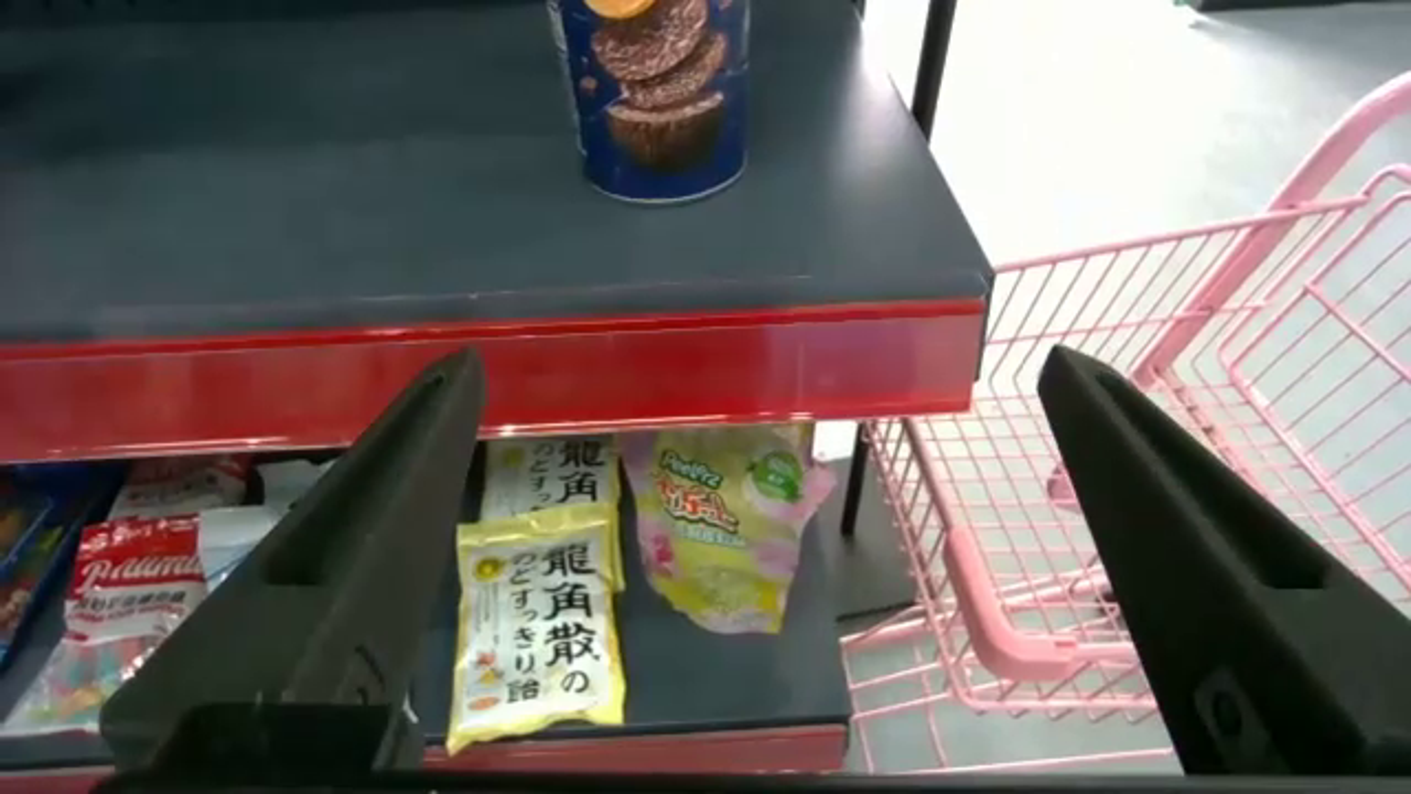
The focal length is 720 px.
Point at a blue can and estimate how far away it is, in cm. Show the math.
Pixel: (653, 100)
Edge pixels: (574, 101), (744, 101)
Apparent span = 744 - 574 = 170 px
True span ~ 6.4 cm
Depth = focal length * true span / apparent span = 720 * 6.4 / 170 = 27.1 cm
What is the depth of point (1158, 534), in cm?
8.8
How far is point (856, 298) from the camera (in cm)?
26.2
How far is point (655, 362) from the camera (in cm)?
25.9
